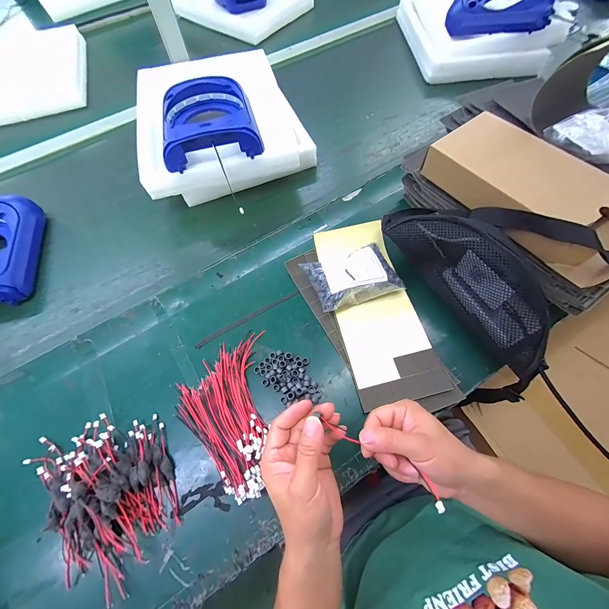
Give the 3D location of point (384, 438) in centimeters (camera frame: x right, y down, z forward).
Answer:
(7.5, 12.6, 26.6)

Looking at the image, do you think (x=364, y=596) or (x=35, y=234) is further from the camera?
(x=35, y=234)

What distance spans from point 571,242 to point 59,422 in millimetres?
711

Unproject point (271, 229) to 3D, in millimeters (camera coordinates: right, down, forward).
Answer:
(-64, -143, 543)

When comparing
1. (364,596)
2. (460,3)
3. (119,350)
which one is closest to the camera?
(364,596)

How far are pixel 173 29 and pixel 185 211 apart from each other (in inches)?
15.47

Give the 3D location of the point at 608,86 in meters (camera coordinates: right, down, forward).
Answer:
(0.517, -0.371, 0.483)

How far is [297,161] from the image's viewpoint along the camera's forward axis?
1.746ft

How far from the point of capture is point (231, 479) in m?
0.353

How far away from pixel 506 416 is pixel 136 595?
2.017ft

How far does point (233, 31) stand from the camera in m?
0.802

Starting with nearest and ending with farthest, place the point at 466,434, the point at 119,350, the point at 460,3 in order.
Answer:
the point at 119,350 < the point at 466,434 < the point at 460,3

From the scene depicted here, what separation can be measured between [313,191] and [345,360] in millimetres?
366

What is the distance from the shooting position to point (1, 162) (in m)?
0.649

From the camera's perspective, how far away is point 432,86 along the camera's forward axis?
2.373 feet

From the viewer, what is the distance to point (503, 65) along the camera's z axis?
2.197ft

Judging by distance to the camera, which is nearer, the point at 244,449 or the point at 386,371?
the point at 244,449

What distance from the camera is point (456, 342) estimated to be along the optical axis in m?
0.426

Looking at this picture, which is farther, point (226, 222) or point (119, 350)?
point (226, 222)

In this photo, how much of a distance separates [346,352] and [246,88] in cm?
56.6

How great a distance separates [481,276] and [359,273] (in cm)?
16.2

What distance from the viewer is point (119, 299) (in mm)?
493

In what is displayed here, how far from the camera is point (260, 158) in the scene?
512 millimetres
